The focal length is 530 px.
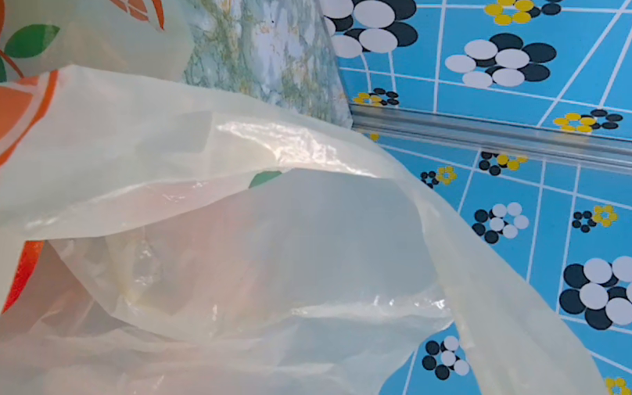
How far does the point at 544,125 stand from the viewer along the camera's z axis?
0.857 meters

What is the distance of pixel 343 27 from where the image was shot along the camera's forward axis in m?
0.753

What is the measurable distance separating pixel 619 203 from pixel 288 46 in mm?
563

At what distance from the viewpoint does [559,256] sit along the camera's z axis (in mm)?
839

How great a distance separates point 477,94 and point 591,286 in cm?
30.7

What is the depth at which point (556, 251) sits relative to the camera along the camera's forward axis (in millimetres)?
842

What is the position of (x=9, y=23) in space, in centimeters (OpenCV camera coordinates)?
(-11.2, -6.0, 17.8)

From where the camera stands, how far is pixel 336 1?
27.97 inches

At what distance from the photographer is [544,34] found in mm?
679

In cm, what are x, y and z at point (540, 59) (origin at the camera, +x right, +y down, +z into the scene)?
(28.2, -16.8, 72.5)

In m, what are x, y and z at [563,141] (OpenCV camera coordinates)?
(0.370, -0.080, 0.863)

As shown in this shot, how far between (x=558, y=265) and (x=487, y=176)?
0.534 ft

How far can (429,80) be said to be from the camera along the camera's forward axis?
32.69 inches

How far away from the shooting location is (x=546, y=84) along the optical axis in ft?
2.517

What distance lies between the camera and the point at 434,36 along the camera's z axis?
731mm
